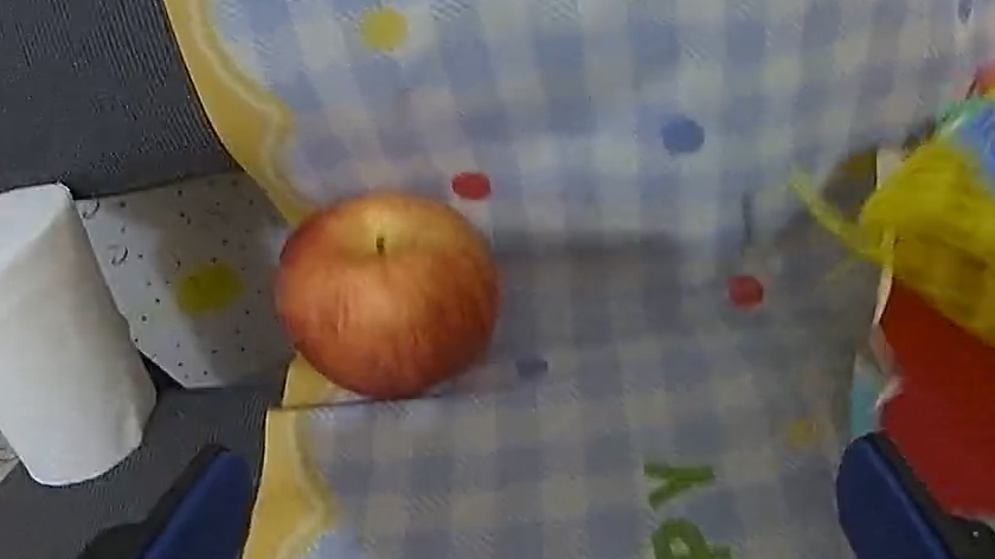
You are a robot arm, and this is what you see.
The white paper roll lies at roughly 21 cm from the camera.
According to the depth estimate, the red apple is 24 cm from the camera.
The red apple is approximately 8 cm in width.
